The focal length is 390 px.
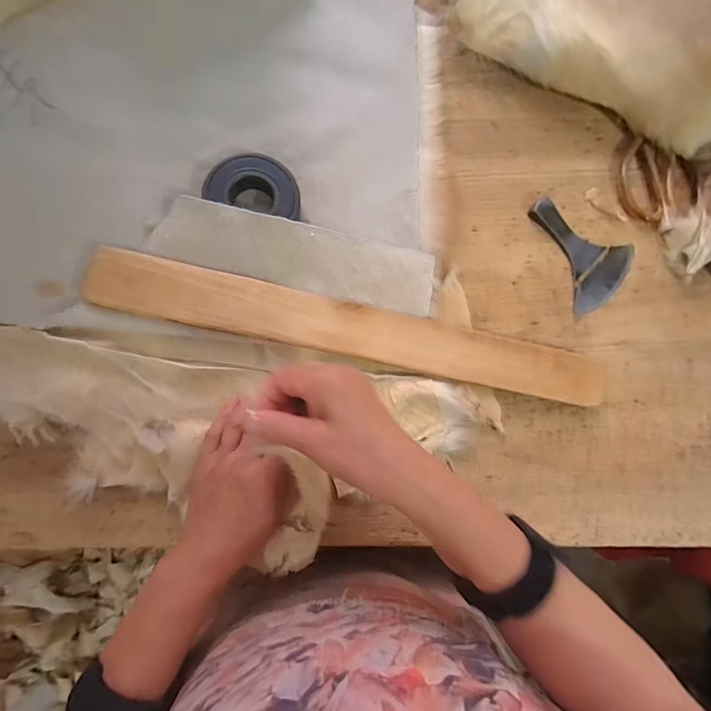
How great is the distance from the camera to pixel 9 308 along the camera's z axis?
0.333 metres

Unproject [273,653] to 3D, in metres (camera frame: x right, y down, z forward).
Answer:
(-0.053, 0.193, 0.245)

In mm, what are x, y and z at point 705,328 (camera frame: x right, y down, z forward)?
(390, -29, 445)

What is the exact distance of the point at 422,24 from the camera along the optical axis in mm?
422

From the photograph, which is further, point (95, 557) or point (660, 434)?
point (95, 557)

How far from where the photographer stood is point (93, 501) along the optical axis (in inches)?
12.62

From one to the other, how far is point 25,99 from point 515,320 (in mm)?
514

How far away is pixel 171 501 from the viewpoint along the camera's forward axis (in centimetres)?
32.7

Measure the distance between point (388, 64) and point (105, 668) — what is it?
569 mm

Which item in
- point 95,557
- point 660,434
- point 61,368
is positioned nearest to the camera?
point 61,368

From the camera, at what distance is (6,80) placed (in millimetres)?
346

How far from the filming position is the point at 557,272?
1.401 feet

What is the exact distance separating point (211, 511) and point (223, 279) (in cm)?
20.0

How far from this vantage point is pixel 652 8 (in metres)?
0.390

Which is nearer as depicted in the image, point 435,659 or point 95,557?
point 435,659

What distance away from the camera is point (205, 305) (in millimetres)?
342

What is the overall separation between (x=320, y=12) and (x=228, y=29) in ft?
0.302

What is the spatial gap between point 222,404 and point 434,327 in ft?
0.700

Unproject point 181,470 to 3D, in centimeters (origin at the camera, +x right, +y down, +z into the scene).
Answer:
(-15.0, 9.9, 32.7)

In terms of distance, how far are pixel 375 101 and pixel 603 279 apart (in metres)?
0.307

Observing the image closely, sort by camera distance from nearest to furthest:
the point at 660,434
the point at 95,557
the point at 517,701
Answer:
the point at 517,701, the point at 660,434, the point at 95,557

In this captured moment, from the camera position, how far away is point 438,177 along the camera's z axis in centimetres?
39.7

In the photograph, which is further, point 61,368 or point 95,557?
point 95,557
